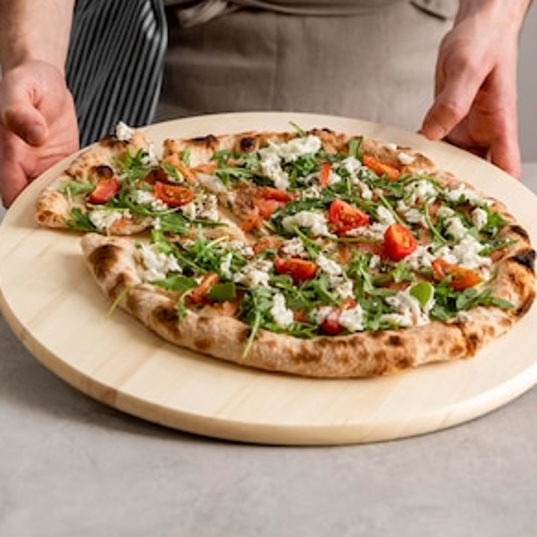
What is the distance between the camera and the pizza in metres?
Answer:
1.43 metres.
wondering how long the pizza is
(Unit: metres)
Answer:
0.32 metres.
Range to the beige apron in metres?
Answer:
1.81 metres.
